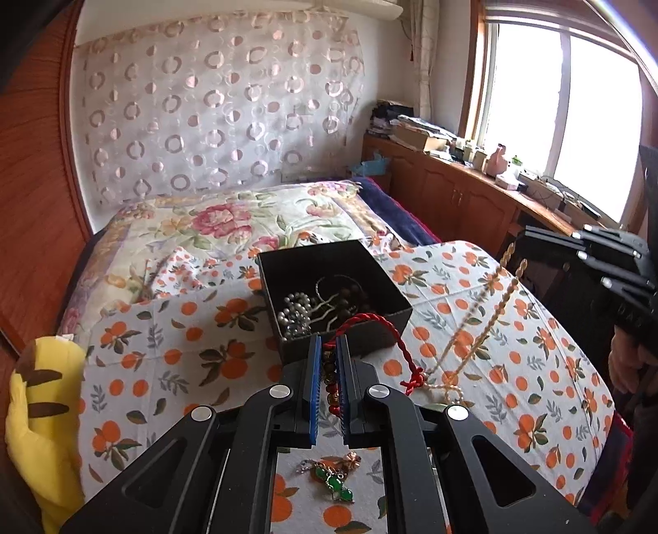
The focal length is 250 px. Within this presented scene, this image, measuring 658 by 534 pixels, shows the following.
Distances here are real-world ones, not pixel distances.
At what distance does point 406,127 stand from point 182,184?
174.6cm

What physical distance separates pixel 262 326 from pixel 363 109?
2.217 metres

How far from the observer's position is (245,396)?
0.205 m

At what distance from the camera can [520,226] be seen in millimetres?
1014

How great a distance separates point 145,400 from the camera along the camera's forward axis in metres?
0.179

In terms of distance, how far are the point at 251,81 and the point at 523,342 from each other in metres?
2.060

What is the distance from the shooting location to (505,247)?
1177 mm

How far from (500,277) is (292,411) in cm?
44.8

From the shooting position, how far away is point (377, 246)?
2.836 ft

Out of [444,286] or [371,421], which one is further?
[444,286]

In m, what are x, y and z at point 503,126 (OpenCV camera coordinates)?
(1.294, -1.133, 1.270)

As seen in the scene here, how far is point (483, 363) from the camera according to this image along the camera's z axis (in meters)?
0.245

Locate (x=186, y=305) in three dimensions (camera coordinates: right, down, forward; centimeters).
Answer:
(-17.6, 3.3, 27.8)

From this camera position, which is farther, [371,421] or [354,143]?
[354,143]

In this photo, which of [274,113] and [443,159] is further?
[274,113]

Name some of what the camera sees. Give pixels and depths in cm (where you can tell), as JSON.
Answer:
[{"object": "pale gold bead necklace", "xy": [506, 295]}, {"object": "black box", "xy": [330, 263], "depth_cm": 31.2}, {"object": "green pendant", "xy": [336, 487], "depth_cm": 14.7}, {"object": "orange-print cloth", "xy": [165, 348], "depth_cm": 22.9}, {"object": "red cord", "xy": [405, 351]}]

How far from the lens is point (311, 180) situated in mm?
2065

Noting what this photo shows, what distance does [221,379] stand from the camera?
0.702 feet
